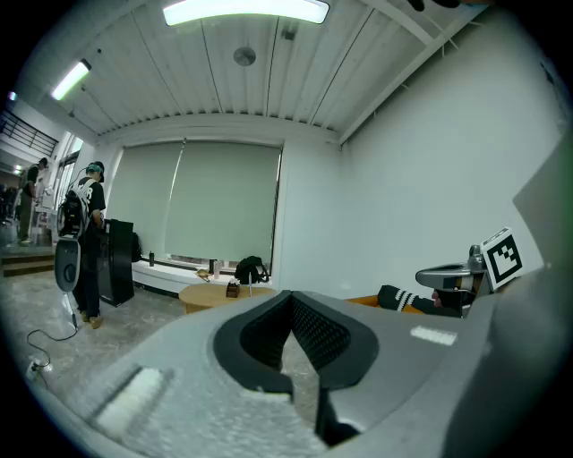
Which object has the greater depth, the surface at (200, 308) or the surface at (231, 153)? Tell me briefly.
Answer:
It's the surface at (231, 153).
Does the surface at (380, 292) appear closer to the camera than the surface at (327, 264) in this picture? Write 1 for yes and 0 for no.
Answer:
1
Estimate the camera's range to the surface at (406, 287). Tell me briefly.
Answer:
I'd say 0.93 metres.
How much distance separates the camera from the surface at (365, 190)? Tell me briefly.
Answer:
It's roughly 1.61 metres from the lens.
